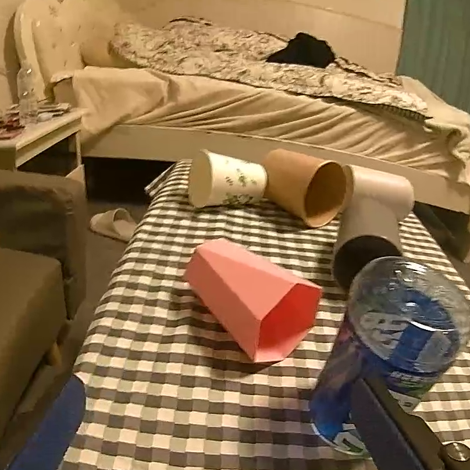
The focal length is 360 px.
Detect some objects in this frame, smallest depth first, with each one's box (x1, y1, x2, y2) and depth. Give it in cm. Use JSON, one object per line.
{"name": "white paper cup", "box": [188, 150, 267, 208], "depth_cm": 39.4}
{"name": "brown cardboard tube", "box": [262, 148, 347, 227], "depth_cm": 44.6}
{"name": "clear plastic bottle", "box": [16, 62, 38, 125], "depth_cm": 88.9}
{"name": "slipper", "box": [90, 208, 137, 242], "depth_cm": 132.0}

